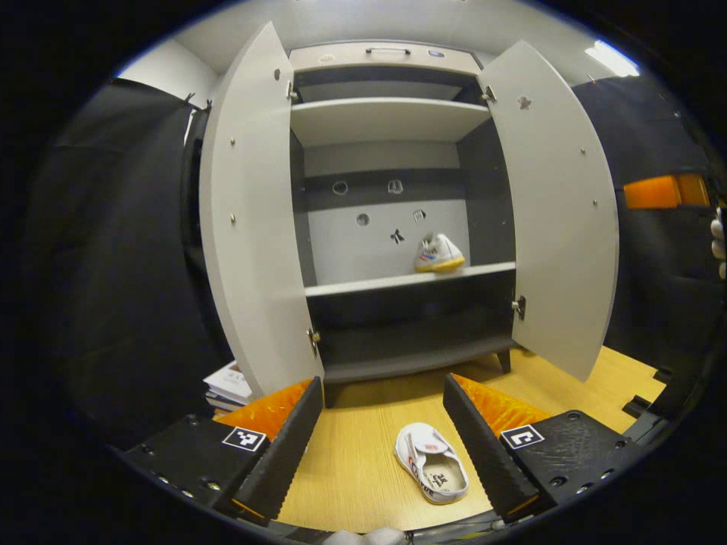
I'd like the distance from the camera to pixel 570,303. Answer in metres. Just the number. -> 0.305
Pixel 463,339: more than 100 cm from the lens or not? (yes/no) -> No.
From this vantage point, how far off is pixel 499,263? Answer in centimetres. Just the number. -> 55.0
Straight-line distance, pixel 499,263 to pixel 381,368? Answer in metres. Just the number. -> 0.414
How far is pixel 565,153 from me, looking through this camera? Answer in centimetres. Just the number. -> 24.6
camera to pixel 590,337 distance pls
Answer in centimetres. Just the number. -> 25.5
